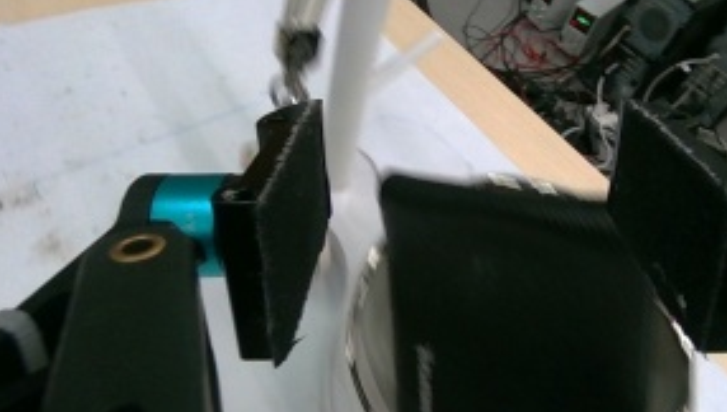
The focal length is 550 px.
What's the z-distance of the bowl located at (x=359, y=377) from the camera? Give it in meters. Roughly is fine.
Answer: 0.20
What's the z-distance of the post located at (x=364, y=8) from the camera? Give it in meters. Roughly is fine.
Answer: 0.23
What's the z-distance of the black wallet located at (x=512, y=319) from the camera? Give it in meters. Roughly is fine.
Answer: 0.19
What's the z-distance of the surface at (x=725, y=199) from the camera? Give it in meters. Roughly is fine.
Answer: 0.07
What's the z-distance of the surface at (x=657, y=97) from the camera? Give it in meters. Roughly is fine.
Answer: 1.42
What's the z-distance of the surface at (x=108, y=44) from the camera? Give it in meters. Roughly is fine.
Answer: 0.38
